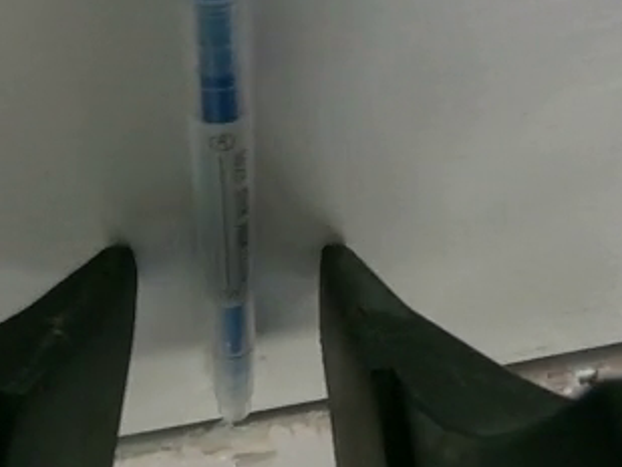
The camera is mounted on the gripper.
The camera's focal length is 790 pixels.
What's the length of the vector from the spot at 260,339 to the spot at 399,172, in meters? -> 0.060 m
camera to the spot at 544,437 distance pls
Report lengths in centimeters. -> 4.1 cm
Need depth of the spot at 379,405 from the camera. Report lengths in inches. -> 3.0 in
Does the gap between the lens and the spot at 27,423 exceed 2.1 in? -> yes
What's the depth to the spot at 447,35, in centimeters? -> 11.0 cm
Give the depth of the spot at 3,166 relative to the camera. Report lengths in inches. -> 4.9 in
